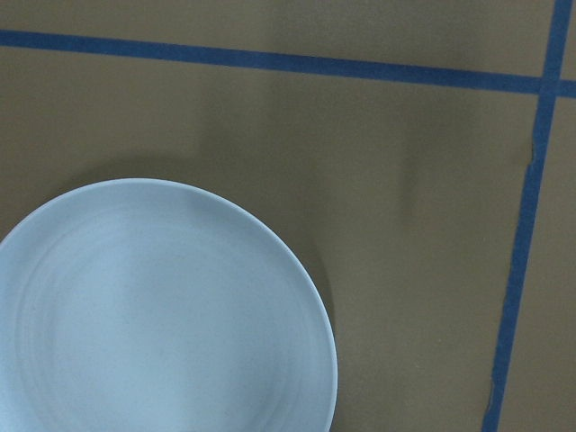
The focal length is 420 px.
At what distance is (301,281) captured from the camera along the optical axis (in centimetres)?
23.9

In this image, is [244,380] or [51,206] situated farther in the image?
[244,380]

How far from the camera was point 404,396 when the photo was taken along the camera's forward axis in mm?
266

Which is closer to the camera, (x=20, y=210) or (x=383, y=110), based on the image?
(x=383, y=110)

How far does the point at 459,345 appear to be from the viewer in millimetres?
261

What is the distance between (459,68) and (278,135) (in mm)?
113

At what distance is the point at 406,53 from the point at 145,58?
15.7 centimetres

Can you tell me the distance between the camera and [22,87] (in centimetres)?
26.1

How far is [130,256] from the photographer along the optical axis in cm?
26.4

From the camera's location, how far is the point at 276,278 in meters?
0.250

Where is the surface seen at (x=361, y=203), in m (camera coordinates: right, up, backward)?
(0.044, 0.007, -0.256)

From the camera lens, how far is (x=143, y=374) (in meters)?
0.271

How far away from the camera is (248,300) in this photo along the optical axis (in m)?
0.261

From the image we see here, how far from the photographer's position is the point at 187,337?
0.876ft

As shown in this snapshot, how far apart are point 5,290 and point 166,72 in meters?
0.167

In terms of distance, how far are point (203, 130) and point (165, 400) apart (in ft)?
0.578

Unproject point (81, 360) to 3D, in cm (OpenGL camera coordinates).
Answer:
(-13.6, -9.6, -27.2)

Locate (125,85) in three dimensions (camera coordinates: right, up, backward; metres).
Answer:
(-0.101, 0.080, -0.257)

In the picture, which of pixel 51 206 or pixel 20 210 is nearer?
pixel 51 206

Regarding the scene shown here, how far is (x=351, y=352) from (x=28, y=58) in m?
0.275

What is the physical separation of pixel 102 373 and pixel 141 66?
199 mm
